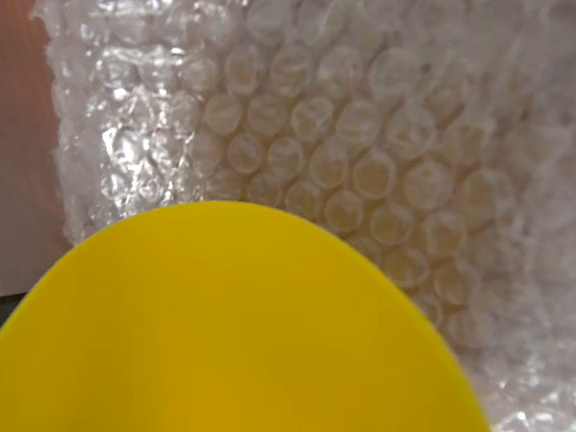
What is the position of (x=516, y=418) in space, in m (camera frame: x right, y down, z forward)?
(0.054, 0.046, 0.103)

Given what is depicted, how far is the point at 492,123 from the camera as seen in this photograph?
0.081 meters

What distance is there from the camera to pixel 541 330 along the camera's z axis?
9.3 cm

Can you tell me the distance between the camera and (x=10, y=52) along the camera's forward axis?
10.7 centimetres

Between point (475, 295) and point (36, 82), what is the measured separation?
126 millimetres

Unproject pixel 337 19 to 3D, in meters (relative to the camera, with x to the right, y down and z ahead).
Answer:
(0.009, -0.035, 0.082)

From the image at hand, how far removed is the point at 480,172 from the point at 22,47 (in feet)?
0.391

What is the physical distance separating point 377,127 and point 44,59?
3.57 inches

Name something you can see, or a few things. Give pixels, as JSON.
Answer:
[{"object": "yellow bowl", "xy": [201, 417]}]

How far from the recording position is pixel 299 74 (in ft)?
0.286

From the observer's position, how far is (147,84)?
9.8cm

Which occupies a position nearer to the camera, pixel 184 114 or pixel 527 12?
pixel 527 12

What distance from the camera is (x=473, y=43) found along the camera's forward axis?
0.255 feet

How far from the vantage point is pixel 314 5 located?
8.2 cm

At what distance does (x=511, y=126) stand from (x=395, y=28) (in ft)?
0.089

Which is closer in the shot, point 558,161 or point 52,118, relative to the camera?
point 558,161

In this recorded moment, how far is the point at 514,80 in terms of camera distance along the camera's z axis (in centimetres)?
7.8
